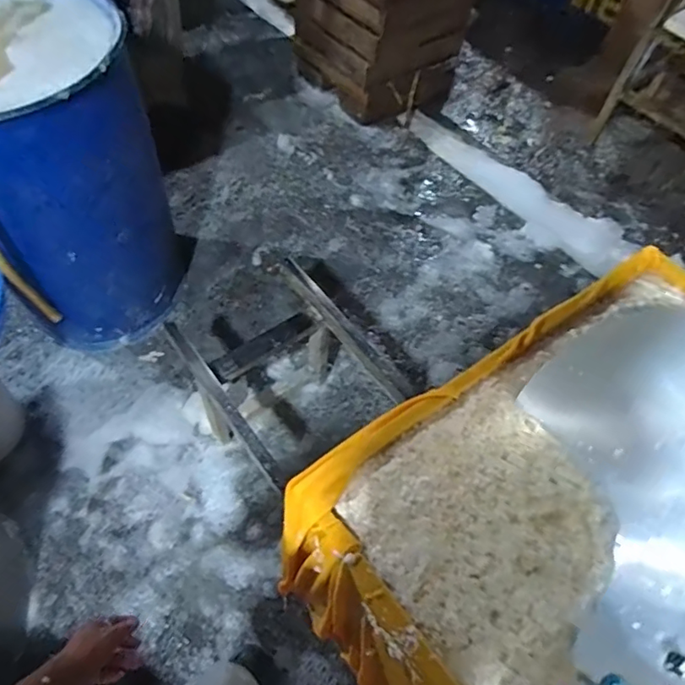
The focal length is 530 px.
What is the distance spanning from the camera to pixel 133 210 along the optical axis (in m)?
1.497

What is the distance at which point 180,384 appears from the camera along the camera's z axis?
1710 millimetres

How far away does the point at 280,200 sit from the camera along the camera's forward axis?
7.352 feet

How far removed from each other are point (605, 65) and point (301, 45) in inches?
52.77

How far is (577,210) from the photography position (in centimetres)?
227.3

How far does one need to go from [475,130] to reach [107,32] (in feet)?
5.693

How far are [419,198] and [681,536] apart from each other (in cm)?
190.3

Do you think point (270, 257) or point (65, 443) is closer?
point (65, 443)

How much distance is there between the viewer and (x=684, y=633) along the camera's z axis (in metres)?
0.443

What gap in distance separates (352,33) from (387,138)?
438 millimetres

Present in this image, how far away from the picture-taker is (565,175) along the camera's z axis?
2.391 metres

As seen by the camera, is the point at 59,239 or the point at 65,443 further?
the point at 65,443

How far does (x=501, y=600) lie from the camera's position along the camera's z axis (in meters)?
0.485

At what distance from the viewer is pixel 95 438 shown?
1.581 metres

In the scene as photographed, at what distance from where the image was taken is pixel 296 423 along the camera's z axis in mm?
1730

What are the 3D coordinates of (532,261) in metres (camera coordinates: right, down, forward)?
(0.711, -0.304, 2.106)

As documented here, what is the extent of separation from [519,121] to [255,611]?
2.320m

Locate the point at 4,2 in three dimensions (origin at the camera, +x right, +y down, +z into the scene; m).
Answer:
(-0.783, -0.786, 1.193)

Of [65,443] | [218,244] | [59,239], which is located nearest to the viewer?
[59,239]

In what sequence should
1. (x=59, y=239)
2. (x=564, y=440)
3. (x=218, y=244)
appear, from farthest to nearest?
(x=218, y=244), (x=59, y=239), (x=564, y=440)

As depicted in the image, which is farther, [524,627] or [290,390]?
[290,390]

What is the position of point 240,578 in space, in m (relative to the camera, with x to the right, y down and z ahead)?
(-0.282, 0.648, 1.419)

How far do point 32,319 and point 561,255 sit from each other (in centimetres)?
191.5
